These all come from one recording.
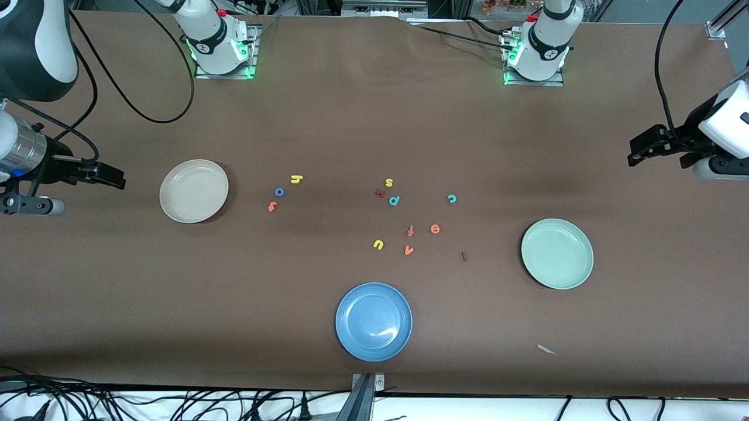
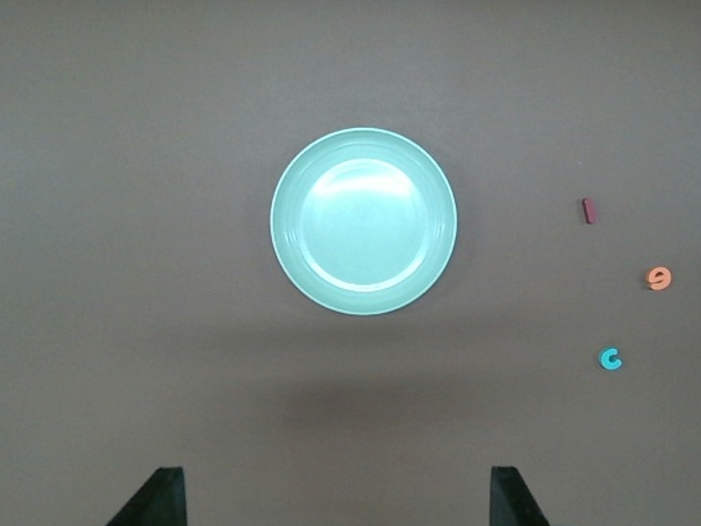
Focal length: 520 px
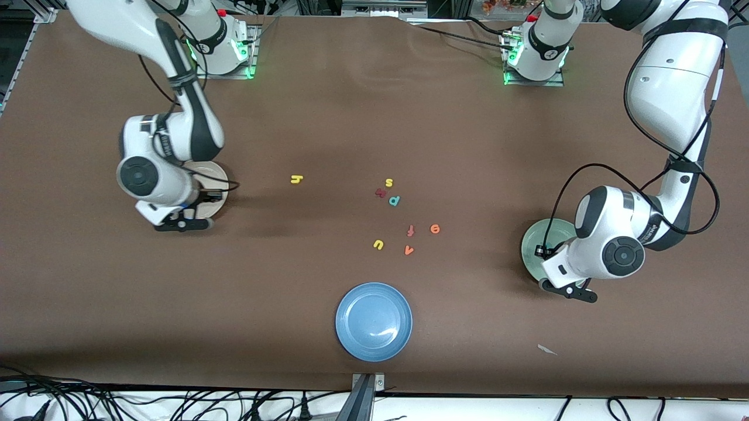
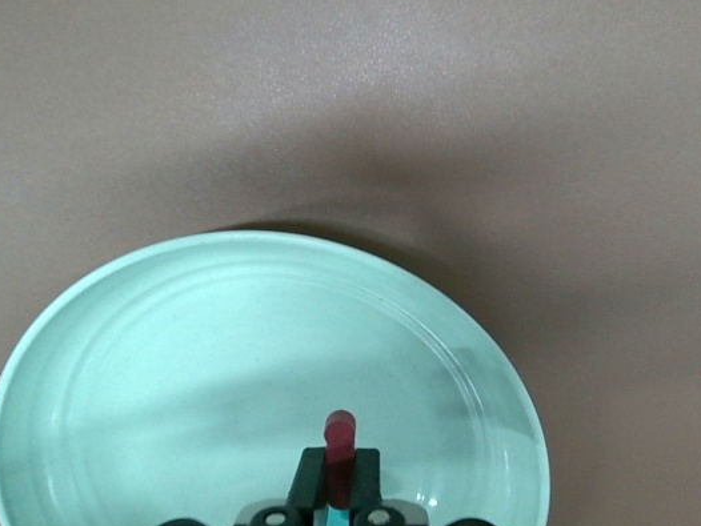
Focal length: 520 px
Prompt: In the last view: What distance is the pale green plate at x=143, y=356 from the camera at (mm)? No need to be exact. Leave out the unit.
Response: 188

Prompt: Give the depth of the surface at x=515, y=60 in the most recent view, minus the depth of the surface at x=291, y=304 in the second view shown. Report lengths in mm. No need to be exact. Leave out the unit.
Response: -423

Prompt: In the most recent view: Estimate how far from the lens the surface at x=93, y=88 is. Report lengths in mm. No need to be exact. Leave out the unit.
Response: 172

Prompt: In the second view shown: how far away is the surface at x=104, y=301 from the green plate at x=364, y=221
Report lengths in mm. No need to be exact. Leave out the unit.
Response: 308

